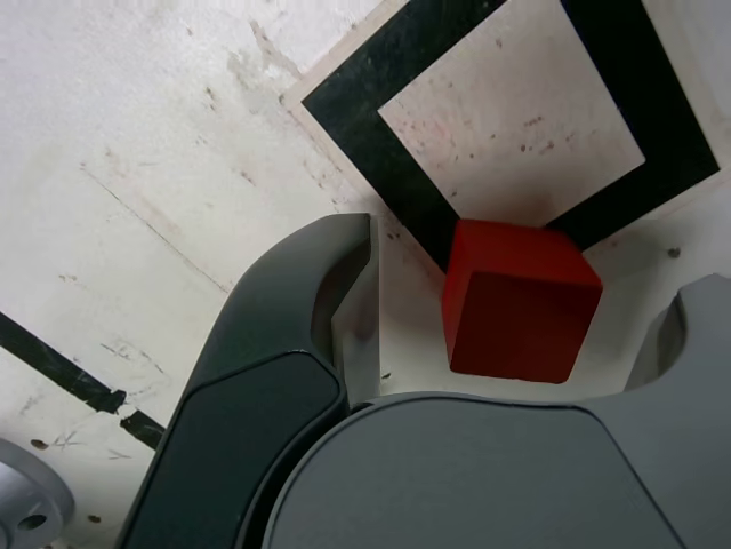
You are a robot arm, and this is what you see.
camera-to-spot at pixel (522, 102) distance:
0.144 m
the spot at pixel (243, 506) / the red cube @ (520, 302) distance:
0.095 m
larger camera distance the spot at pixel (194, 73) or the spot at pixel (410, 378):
The spot at pixel (410, 378)
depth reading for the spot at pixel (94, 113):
0.156 m
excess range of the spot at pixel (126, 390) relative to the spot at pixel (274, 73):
0.079 m
